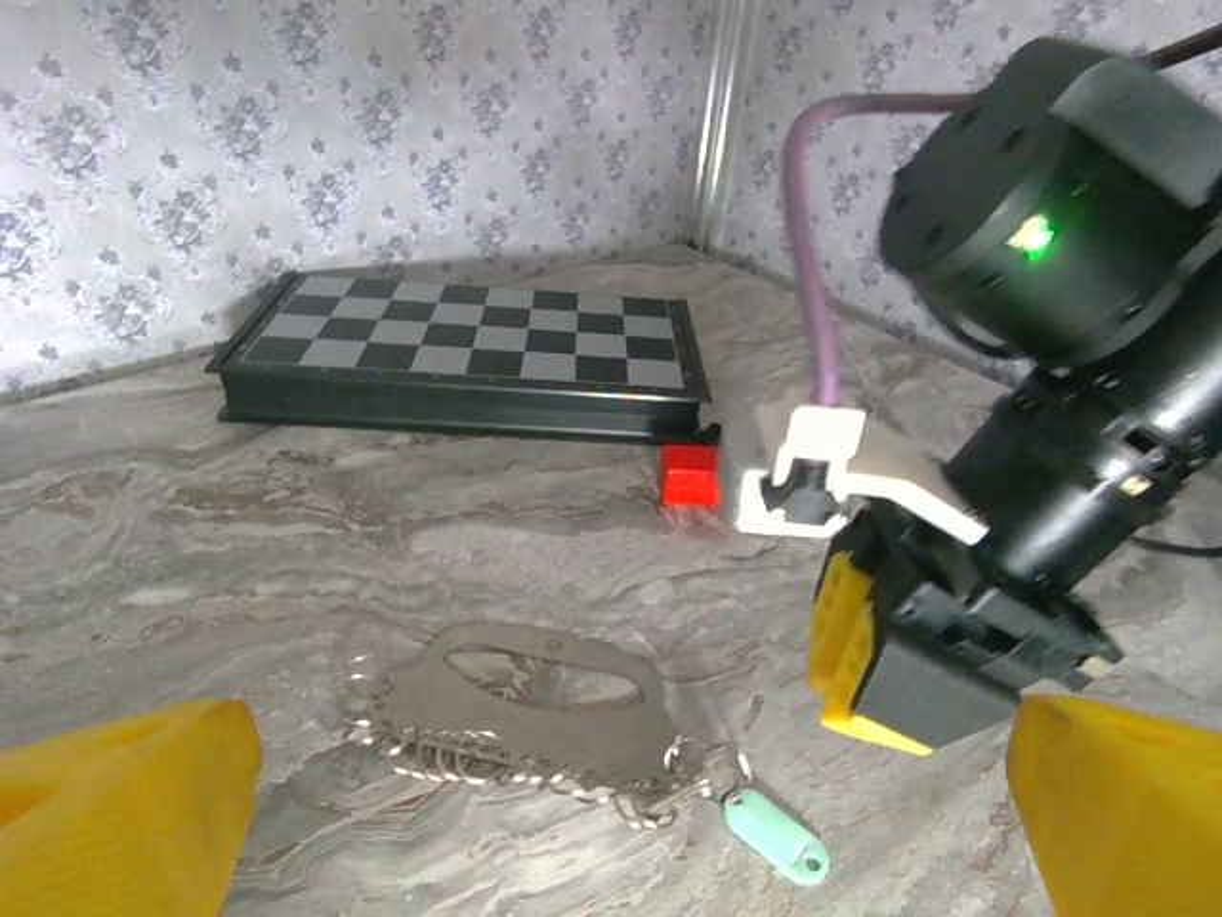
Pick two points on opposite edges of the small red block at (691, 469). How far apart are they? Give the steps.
Real span ≈ 3.9 cm
Edge pixels: (691, 446), (691, 505)
Apparent span = 505 - 446 = 59 px
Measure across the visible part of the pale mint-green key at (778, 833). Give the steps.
Real span ≈ 2.1 cm
Edge pixels: (761, 854), (792, 818)
Apparent span = √((792 - 761)² + (854 - 818)²) = 48 px
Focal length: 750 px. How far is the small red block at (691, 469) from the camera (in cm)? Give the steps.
Distance from the camera = focal length · real span / apparent span = 750 · 3.9 / 59 = 49.6 cm
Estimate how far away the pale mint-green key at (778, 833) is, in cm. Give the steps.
Distance from the camera = focal length · real span / apparent span = 750 · 2.1 / 48 = 32.8 cm
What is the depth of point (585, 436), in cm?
55.4
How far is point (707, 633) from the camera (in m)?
0.41
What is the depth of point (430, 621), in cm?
40.3
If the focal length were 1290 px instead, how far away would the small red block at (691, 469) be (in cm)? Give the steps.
Distance from the camera = focal length · real span / apparent span = 1290 · 3.9 / 59 = 85.3 cm
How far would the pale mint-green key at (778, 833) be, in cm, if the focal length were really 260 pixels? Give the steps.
Distance from the camera = focal length · real span / apparent span = 260 · 2.1 / 48 = 11.4 cm
